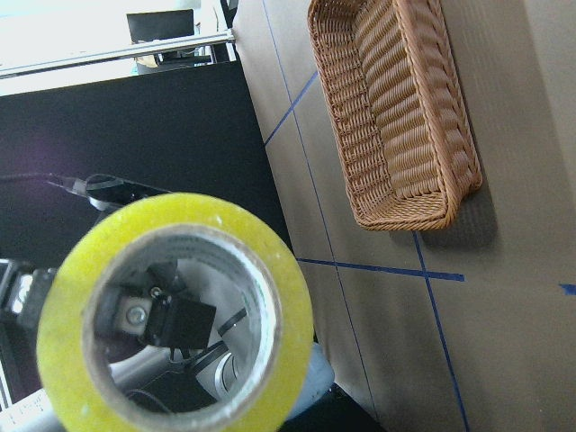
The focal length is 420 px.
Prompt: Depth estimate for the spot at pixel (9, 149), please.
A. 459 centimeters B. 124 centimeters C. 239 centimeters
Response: B

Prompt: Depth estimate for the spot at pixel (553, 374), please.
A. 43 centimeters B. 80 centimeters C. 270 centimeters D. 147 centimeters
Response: A

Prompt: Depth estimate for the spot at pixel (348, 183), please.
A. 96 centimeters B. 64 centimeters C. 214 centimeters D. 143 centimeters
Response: B

